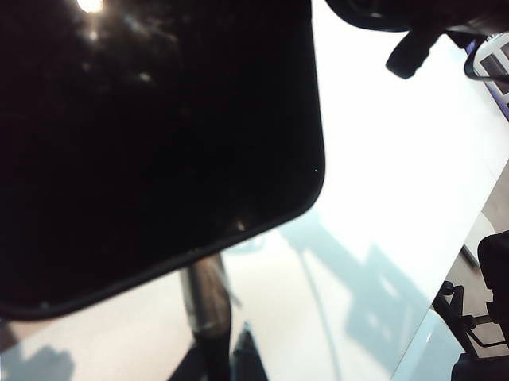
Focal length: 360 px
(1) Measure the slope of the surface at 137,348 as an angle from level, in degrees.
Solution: 0°
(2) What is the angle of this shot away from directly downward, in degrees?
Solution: 44°
